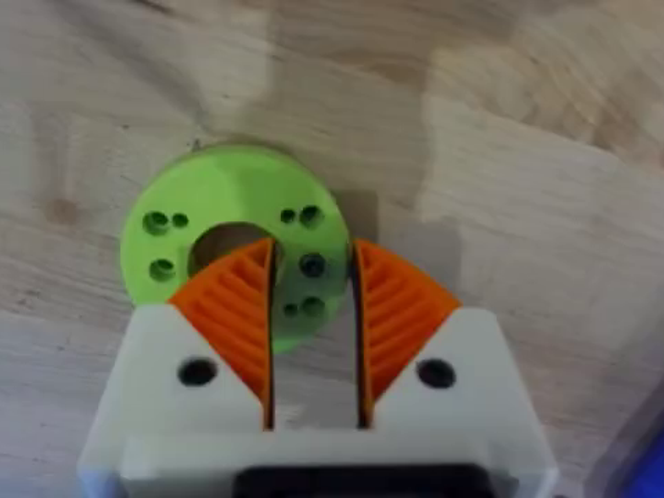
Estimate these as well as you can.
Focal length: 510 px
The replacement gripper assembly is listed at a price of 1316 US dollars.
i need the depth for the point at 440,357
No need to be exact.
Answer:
144 mm
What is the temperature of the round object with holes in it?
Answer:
The temperature of the object cannot be determined from the photograph.
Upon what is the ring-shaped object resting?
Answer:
The ring-shaped object is resting on a light wooden surface.
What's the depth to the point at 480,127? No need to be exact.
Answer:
224 mm
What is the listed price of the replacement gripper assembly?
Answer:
The replacement gripper assembly is listed at 1316 US dollars.
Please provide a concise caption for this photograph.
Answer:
A gripper with white and orange fingers is positioned over a lime-green ring on a wooden surface.
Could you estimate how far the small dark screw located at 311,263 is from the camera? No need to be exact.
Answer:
218 mm
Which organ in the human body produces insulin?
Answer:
The pancreas
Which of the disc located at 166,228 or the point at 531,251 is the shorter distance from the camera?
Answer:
the disc located at 166,228
